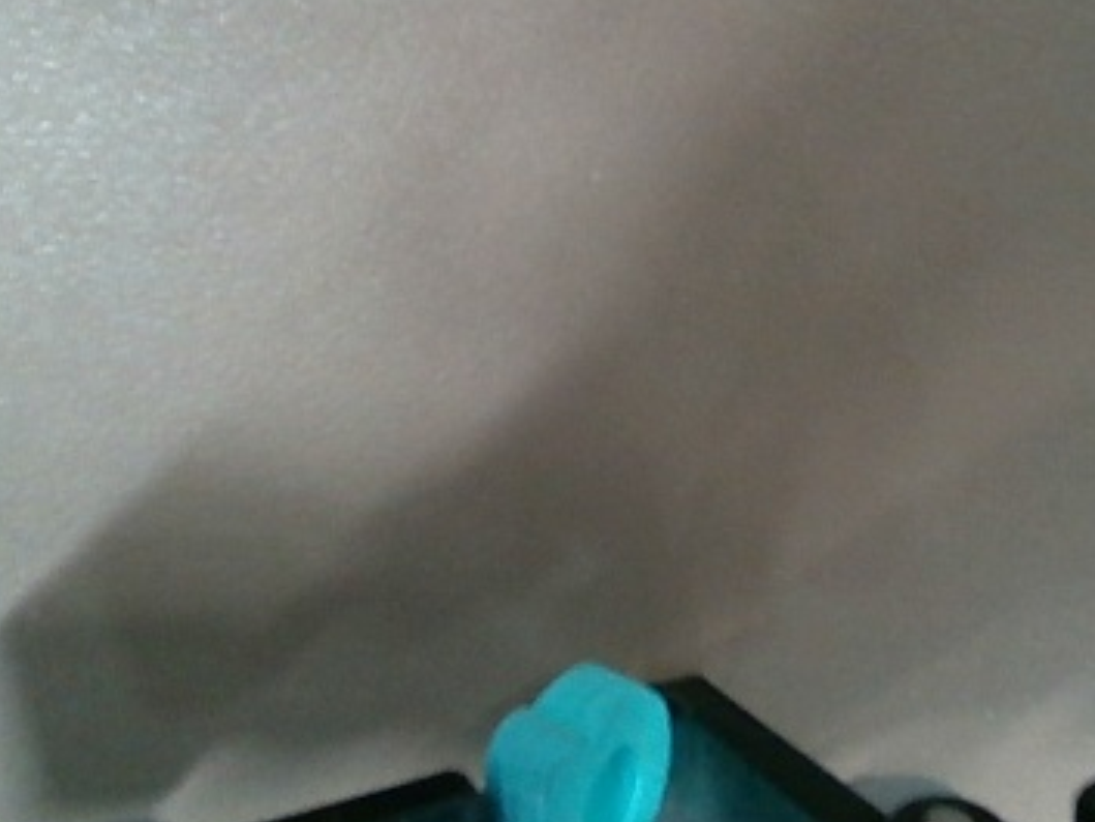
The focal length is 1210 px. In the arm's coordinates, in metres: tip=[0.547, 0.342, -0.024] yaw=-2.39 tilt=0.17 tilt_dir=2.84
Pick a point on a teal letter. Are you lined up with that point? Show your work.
Teal letter: at (572, 808)
Going straight down, the gripper lands at: (601, 708)
Error right in the picture ≈ -0.005 m
Error up in the picture ≈ 0.015 m (as if seen from straight overhead; perspective puts the point's pixel below the landing spot)
Picture right, in the arm's axes = (cos(yaw), sin(yaw)) = (cos(-2.39), sin(-2.39)) = (-0.731, -0.683)
Picture up, in the arm's axes = (-sin(yaw), cos(yaw)) = (0.683, -0.731)
Move = error right * picture right + error up * picture up = -0.005 * (-0.731, -0.683) + 0.015 * (0.683, -0.731) = (0.014, -0.008) m
Goal = tip + move = (0.547, 0.342) + (0.014, -0.008) = (0.561, 0.334) m
Distance to move = sqrt(0.014^2 + (-0.008)^2) = 0.016 m
Lined up (within 0.02 m)? 0.016 < 0.02, so yes
